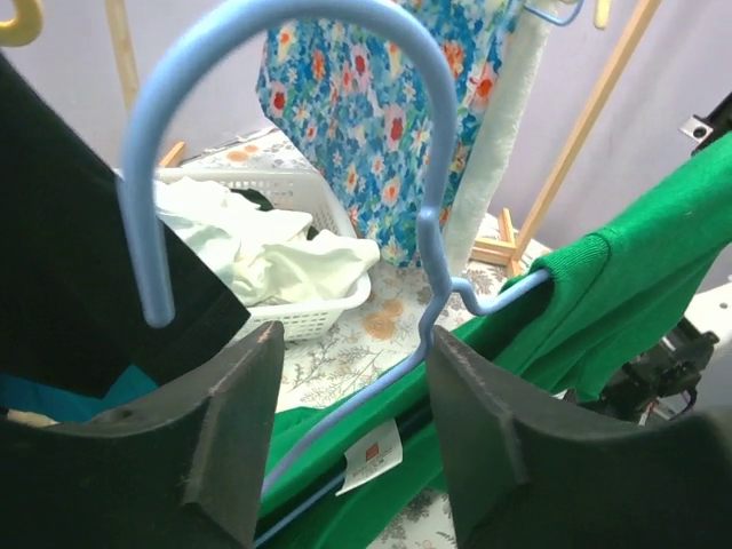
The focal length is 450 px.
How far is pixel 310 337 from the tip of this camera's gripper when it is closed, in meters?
0.42

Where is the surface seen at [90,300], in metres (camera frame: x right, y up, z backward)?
(-0.134, -0.011, -0.224)

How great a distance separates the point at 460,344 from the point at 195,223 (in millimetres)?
362

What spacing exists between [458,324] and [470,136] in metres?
0.29

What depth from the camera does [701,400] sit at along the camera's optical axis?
23.96 inches

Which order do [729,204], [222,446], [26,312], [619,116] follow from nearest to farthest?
1. [222,446]
2. [729,204]
3. [26,312]
4. [619,116]

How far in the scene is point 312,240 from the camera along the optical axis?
54.0cm

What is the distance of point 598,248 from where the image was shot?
4.98 inches

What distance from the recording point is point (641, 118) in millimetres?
663

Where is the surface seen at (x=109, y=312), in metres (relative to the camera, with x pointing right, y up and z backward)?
(-0.128, -0.018, -0.229)

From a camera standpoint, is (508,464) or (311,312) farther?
(311,312)

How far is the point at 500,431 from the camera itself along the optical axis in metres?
0.07

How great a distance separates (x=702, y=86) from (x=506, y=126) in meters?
0.37

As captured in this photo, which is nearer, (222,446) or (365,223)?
(222,446)

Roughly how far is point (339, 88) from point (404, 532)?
1.676 feet

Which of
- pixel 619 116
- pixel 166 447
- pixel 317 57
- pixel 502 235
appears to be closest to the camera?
pixel 166 447

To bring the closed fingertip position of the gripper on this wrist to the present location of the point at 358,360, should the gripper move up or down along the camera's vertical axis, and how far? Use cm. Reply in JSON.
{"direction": "down", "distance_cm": 8.3}

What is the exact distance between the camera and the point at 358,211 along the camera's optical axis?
1.850ft

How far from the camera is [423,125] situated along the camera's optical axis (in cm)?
45.3

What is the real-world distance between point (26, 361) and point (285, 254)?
27.6 cm

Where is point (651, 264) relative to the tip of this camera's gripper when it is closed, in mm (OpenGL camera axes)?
(101, 23, -1)

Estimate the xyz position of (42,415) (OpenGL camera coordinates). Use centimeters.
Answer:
(-27.6, -12.1, -39.0)

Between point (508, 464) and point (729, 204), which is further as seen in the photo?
point (729, 204)

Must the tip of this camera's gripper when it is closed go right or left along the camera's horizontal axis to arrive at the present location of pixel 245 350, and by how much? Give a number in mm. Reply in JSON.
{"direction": "left", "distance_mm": 27}

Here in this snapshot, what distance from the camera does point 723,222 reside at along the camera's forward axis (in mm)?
155

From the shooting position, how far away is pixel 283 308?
460 millimetres

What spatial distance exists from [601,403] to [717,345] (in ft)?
0.49
